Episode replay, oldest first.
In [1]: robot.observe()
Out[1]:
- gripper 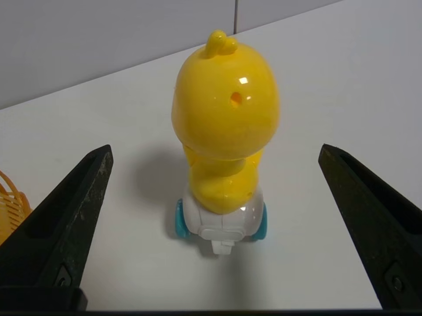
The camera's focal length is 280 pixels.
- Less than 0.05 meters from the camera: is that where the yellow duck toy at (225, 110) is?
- no
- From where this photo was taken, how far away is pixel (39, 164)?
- 0.235 meters
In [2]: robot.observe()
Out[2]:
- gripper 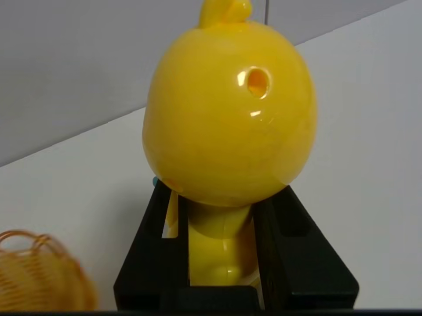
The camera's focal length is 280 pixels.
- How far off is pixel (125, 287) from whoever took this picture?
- 0.067 meters
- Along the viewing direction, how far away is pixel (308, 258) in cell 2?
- 0.073 meters
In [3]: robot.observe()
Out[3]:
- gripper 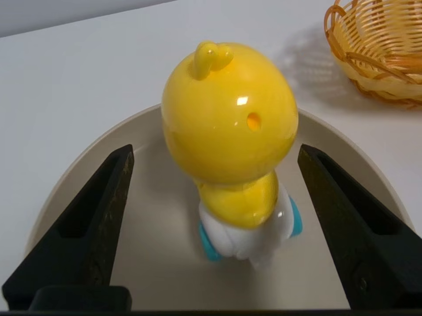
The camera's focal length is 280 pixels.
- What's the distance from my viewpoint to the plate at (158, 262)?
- 0.181 meters
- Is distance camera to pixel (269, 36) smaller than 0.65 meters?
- yes
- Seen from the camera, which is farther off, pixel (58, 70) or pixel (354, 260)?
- pixel (58, 70)
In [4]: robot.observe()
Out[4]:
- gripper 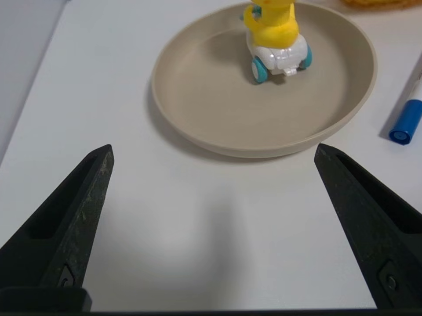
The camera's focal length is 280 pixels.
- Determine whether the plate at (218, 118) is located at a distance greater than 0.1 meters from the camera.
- yes
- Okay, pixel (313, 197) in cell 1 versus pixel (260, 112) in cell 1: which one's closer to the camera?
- pixel (260, 112) in cell 1
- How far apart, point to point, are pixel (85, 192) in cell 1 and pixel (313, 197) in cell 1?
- 0.178 meters
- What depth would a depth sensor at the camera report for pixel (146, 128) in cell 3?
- 0.216 meters
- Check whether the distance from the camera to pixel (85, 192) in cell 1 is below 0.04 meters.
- no
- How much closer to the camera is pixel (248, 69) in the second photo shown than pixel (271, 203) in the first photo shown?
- 0.149 meters
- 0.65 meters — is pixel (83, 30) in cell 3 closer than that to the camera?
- yes
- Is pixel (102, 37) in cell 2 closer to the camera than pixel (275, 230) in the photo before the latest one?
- no
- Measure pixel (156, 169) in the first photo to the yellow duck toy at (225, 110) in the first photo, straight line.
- 0.135 meters
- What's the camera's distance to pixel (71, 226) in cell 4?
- 0.076 meters
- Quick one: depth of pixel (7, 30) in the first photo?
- 0.233 meters
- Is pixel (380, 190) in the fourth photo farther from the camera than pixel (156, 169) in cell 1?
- no
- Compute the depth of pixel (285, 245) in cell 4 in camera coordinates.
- 0.215 meters
